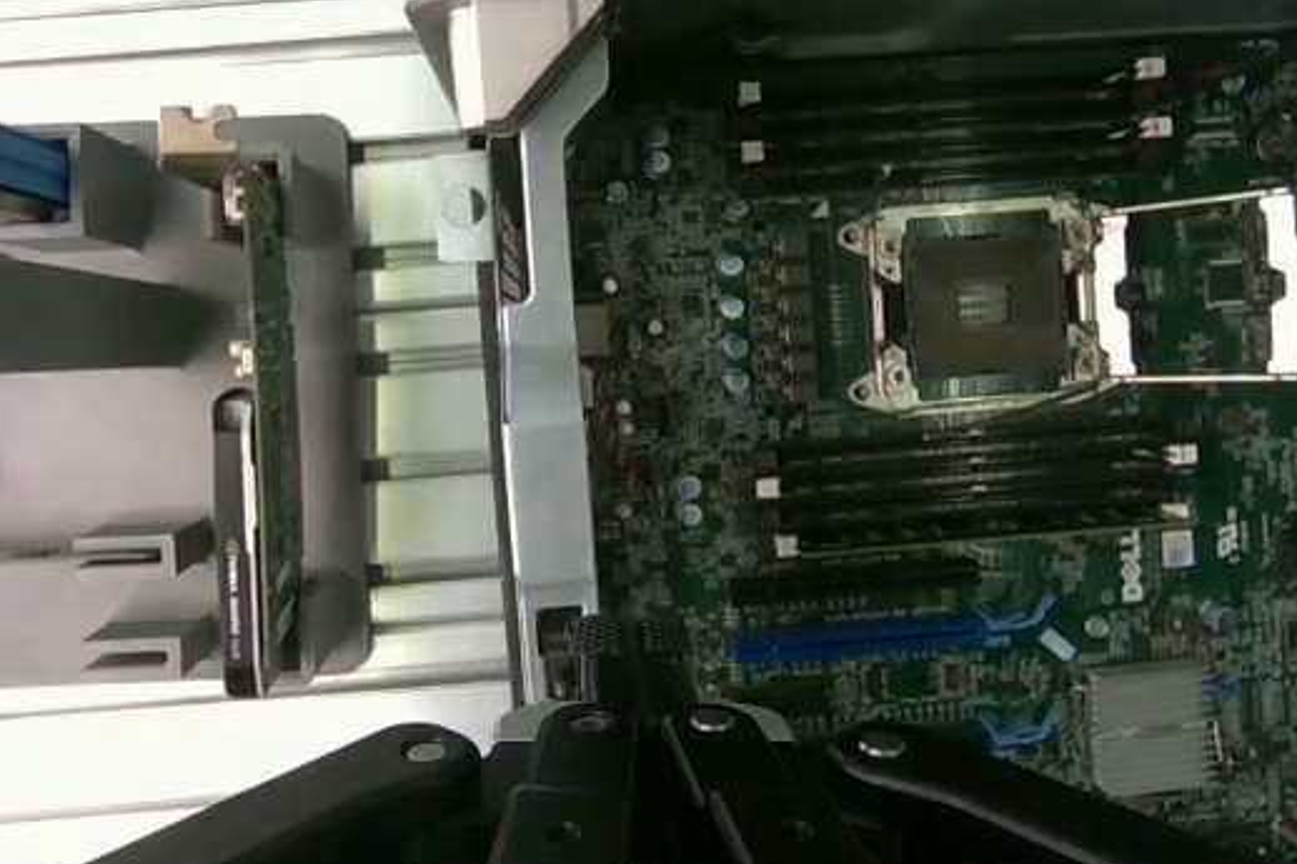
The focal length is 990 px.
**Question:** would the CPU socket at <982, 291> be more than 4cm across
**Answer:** Yes.

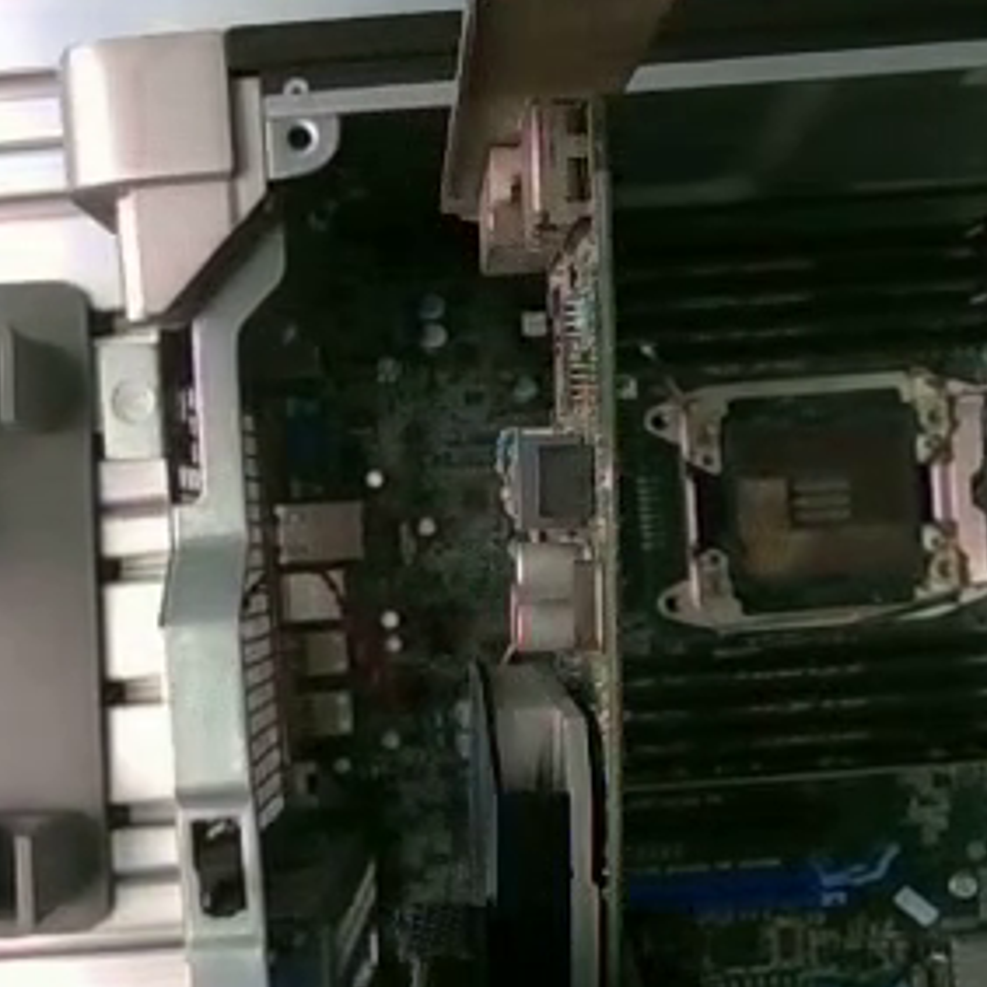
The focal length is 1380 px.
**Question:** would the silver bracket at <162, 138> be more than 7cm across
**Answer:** No.

